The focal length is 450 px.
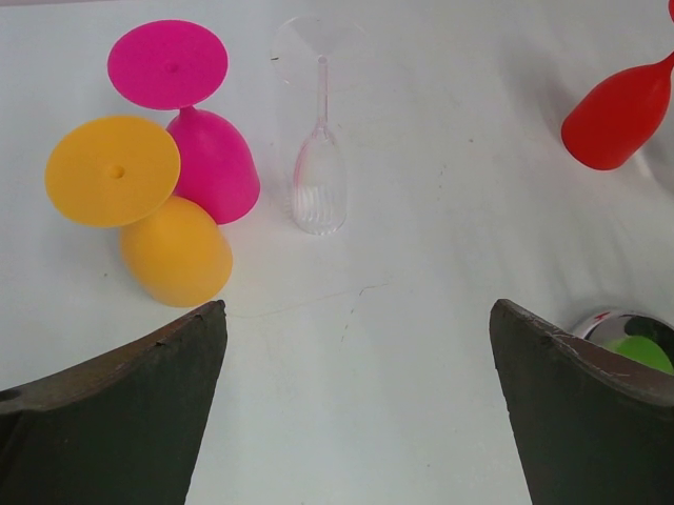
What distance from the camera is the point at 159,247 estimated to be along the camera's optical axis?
33.2 centimetres

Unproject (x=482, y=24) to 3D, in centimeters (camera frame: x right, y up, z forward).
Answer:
(18.2, 28.5, 55.4)

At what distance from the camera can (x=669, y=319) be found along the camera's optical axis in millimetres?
426

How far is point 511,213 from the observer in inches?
18.09

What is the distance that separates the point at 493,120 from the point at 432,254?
0.18m

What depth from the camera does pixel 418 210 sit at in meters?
0.46

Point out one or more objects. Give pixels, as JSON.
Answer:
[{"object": "clear flute", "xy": [319, 184]}, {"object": "pink glass", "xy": [212, 163]}, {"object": "orange glass", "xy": [176, 247]}]

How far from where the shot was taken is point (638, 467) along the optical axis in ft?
0.22

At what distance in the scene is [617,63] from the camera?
0.55 m

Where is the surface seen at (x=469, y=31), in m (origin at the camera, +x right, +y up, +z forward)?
(0.163, 0.274, 0.549)

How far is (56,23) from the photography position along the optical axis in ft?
1.70

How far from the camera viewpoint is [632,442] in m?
0.07

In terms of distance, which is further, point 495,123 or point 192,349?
point 495,123

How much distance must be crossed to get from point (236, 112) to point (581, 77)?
16.23 inches

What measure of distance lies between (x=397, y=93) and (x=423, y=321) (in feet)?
0.86

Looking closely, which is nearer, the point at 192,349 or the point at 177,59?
the point at 192,349

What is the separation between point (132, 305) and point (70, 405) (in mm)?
364

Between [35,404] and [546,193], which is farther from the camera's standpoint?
[546,193]
